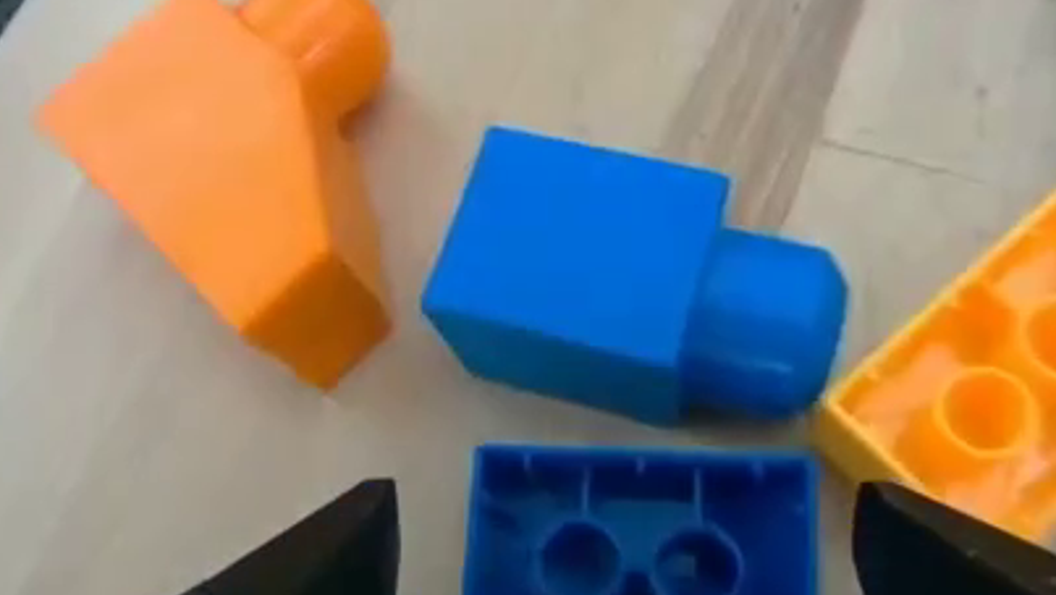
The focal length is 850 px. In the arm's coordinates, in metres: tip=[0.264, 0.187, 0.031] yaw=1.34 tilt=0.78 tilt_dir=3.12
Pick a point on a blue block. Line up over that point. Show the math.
Blue block: pixel (643, 567)
Going straight down, the gripper lands at: (641, 530)
Offset right in the picture ~ 0.000 m
Offset up in the picture ~ -0.005 m
Picture right, in the arm's axes = (cos(yaw), sin(yaw)) = (cos(1.34), sin(1.34)) = (0.229, 0.973)
Picture up, in the arm's axes = (-sin(yaw), cos(yaw)) = (-0.973, 0.229)
Move = offset right * picture right + offset up * picture up = 0.000 * (0.229, 0.973) + (-0.005) * (-0.973, 0.229) = (0.005, -0.001) m
Goal = tip + move = (0.264, 0.187) + (0.005, -0.001) = (0.269, 0.186) m
Distance to move = sqrt(0.005**2 + (-0.001)**2) = 0.005 m
Lined up already (within 0.02 m)? 0.005 < 0.02, so yes
